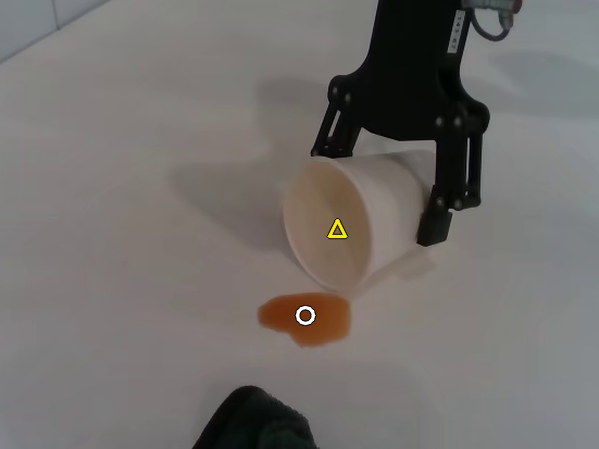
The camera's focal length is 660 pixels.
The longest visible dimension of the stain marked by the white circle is 2 inches.
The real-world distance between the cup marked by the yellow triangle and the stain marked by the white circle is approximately 2 inches.
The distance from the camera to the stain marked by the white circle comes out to 14 inches.
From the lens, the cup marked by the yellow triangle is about 14 inches away.
